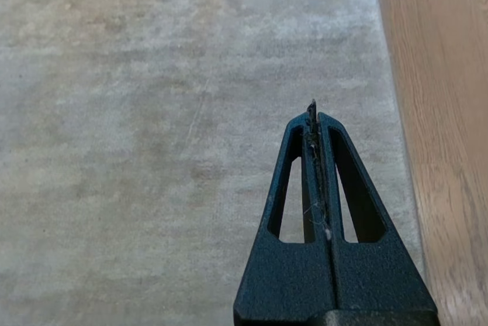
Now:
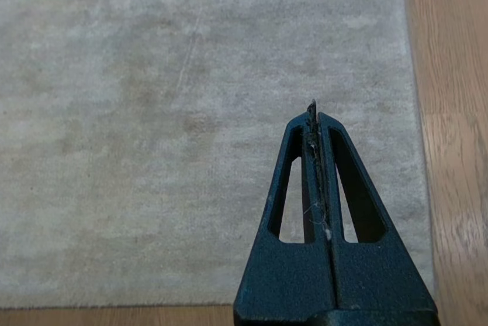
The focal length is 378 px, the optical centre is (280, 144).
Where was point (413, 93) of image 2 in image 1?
[402, 145]
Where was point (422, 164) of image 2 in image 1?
[413, 210]
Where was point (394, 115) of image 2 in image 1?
[386, 164]
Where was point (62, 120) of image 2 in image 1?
[79, 167]
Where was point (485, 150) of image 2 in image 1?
[472, 197]
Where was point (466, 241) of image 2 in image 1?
[459, 284]
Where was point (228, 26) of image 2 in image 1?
[234, 86]
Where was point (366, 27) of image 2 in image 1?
[358, 88]
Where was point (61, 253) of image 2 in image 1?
[66, 294]
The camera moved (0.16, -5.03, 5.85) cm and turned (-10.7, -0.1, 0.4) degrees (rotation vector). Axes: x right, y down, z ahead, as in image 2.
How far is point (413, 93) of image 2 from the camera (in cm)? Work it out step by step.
Match in image 1: (402, 145)
Lens distortion: small
With the camera's turn undone = (402, 145) rotated by (10.7, 0.1, -0.4) degrees = (405, 73)
Parallax in y = 73 - 93 = -20 px
Pixels from centre = 73 - 144 = -71 px
Depth = (focal length * move down - pixels from centre * move ahead) / parallax = (378 * (-5.03) - (-71) * 5.85) / (-20) = (-1901.34 - (-415.35)) / (-20) = -1485.99 / (-20) = 74.3 cm
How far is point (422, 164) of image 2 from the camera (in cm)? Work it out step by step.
Match in image 1: (413, 210)
Lens distortion: small
With the camera's turn undone = (413, 210) rotated by (10.7, 0.1, -0.4) degrees = (412, 138)
Parallax in y = 138 - 164 = -26 px
Pixels from centre = 138 - 144 = -6 px
Depth = (focal length * move down - pixels from centre * move ahead) / parallax = (378 * (-5.03) - (-6) * 5.85) / (-26) = (-1901.34 - (-35.1)) / (-26) = -1866.24 / (-26) = 71.8 cm
